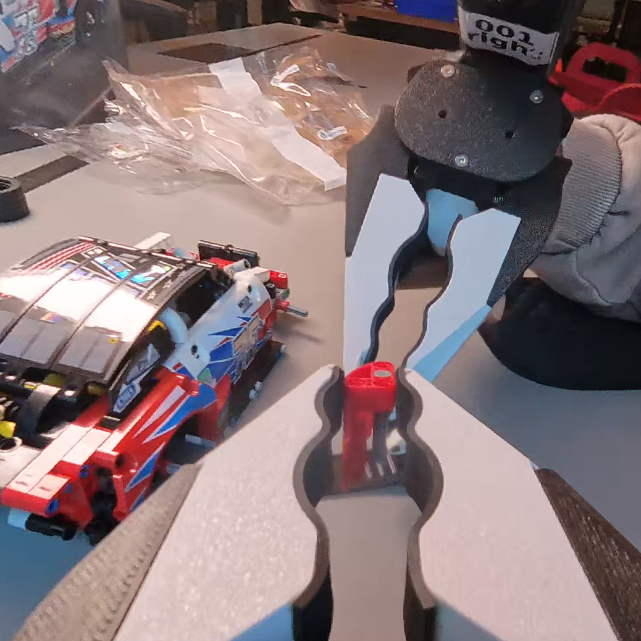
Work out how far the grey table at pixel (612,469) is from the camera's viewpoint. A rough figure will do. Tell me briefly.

25 centimetres.

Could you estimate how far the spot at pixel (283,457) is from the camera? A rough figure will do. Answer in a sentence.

It's about 10 centimetres away.

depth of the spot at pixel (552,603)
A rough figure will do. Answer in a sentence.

The depth is 6 centimetres.

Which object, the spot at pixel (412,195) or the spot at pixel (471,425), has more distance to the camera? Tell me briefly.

Looks like the spot at pixel (412,195).

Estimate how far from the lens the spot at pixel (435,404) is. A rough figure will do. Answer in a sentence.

I'd estimate 11 centimetres.

